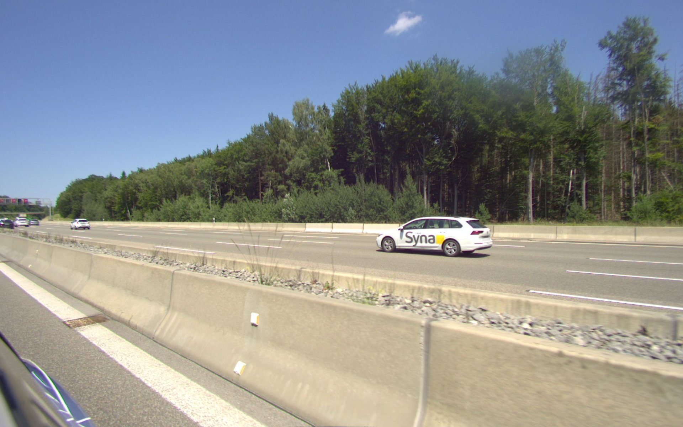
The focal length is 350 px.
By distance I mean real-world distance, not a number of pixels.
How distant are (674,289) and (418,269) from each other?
17.1 feet

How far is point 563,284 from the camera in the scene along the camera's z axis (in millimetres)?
7600

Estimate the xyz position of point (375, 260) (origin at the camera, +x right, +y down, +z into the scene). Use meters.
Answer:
(1.34, 1.61, 12.11)

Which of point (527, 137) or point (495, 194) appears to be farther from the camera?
point (495, 194)

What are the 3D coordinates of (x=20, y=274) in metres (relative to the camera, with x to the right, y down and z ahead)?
(-8.59, 1.66, 9.66)

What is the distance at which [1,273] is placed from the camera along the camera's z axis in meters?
10.00

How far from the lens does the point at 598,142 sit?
46.3 m

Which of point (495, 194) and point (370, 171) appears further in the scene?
point (370, 171)

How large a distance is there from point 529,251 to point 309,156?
191 feet

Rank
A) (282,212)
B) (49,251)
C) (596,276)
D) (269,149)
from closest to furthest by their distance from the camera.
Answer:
(596,276)
(49,251)
(282,212)
(269,149)

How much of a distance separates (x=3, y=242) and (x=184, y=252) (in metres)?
7.64

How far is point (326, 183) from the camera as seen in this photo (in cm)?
6405

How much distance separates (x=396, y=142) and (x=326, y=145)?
13.1 meters

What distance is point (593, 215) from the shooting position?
39.9 meters

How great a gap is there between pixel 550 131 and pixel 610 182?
63.3 feet

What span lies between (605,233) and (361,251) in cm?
1377

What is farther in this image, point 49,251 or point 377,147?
point 377,147

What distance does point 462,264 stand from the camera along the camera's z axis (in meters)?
11.0

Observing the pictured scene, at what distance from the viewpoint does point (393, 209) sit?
52156 mm

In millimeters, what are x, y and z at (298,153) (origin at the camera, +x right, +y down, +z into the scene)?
(-6881, -10500, 65125)

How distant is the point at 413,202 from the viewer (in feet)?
153

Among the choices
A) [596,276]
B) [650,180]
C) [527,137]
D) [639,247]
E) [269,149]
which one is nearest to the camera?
[596,276]

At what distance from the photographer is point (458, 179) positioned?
59.4 m
